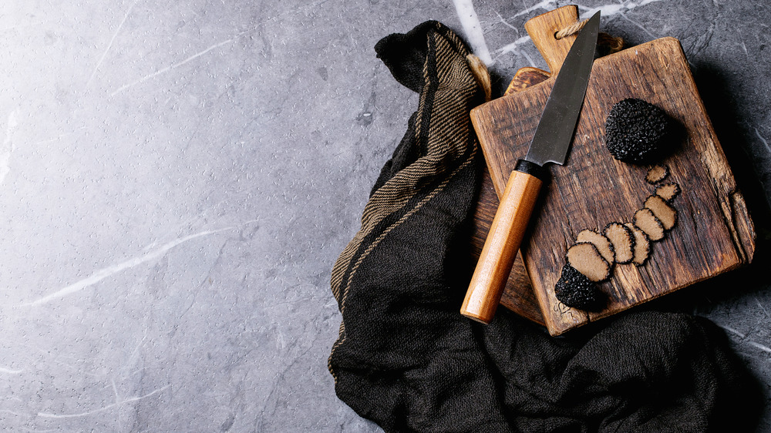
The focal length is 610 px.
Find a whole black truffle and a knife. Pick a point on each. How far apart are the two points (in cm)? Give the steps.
Whole black truffle: at (638, 132), depth ≈ 46.1 cm
Knife: at (532, 176), depth ≈ 48.5 cm
Difference in the image plane ≈ 8.2 cm
Depth difference = 48.5 - 46.1 = 2.4 cm
Distance = sqrt(difference in the image plane^2 + depth difference^2) = sqrt(8.2^2 + 2.4^2) = 8.5 cm
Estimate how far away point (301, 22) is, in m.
0.607
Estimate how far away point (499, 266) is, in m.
0.474
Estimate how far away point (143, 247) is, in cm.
62.5
